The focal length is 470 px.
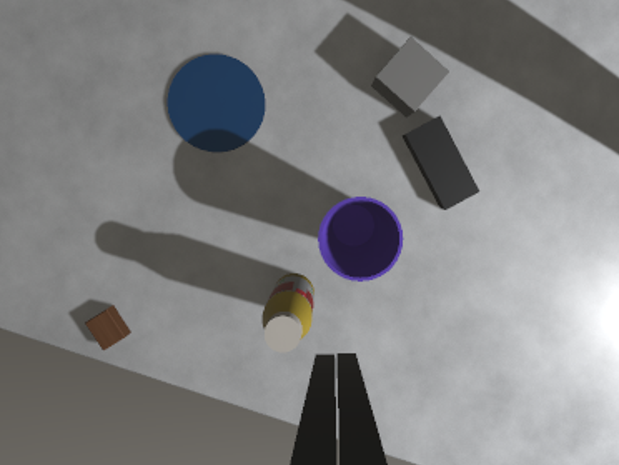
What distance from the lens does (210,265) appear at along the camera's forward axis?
52.1 centimetres

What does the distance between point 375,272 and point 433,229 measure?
0.131 m

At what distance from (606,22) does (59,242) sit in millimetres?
628

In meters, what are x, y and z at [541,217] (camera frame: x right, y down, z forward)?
(0.252, -0.016, 0.501)

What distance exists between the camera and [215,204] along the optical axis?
1.682ft

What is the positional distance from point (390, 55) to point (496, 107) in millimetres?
126

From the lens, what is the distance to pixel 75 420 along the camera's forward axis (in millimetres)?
880

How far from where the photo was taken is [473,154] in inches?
19.51

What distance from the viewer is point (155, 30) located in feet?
1.616

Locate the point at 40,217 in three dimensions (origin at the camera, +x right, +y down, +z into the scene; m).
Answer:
(-0.284, -0.017, 0.522)

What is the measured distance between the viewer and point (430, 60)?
437 millimetres

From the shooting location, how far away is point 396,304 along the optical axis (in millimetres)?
519

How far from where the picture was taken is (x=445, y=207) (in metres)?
0.481

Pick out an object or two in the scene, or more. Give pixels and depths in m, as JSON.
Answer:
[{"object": "bottle", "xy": [288, 312], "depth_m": 0.401}, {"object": "block", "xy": [441, 164], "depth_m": 0.475}, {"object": "cup", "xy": [360, 239], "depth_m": 0.507}, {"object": "coaster", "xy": [217, 104], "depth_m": 0.496}]
